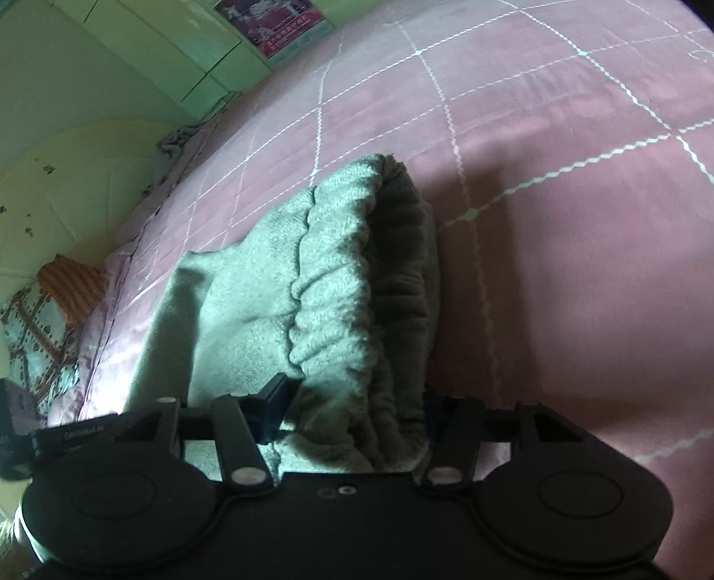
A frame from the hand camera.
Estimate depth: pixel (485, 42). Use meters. Around 0.262m
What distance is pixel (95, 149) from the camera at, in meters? Around 1.060m
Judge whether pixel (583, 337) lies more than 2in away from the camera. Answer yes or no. Yes
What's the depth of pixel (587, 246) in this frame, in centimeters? Around 12.6cm
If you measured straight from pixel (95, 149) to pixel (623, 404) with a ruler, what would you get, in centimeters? Around 179.9cm
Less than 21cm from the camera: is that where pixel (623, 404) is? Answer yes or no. Yes
